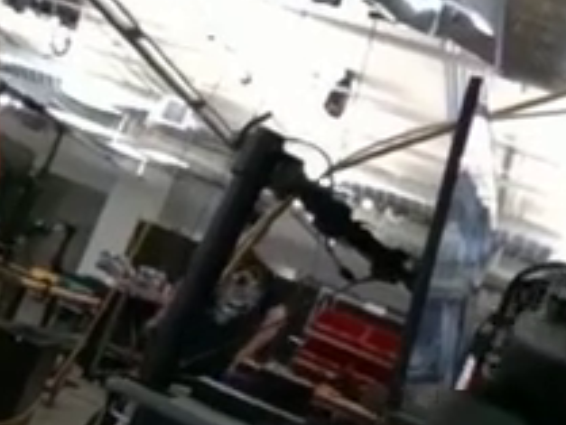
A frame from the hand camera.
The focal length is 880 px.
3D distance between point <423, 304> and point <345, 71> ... 401 centimeters
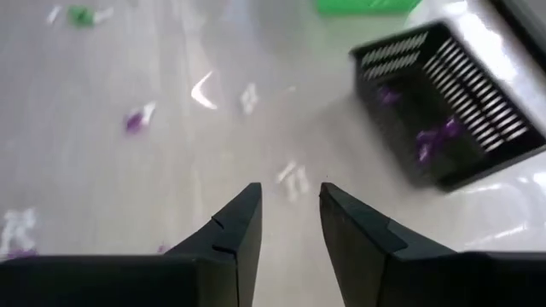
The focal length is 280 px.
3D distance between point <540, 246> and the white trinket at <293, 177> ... 23 centimeters
